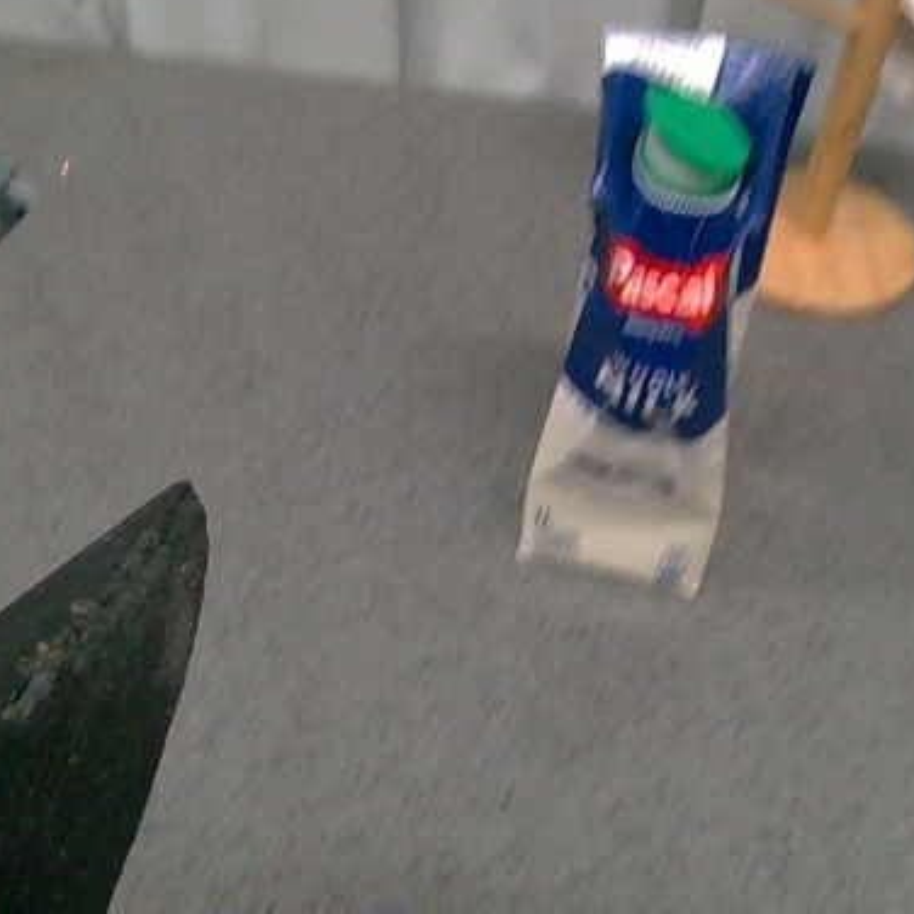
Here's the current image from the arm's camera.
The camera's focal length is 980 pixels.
From the tips of the fingers, how far forward along the approach axis is the green cap @ (696, 149) (cm)? Roughly is fine.
Answer:
18
Lateral offset, tool tip to the green cap @ (696, 149) (cm)? Roughly is fine. Positive means left.
Answer:
-4
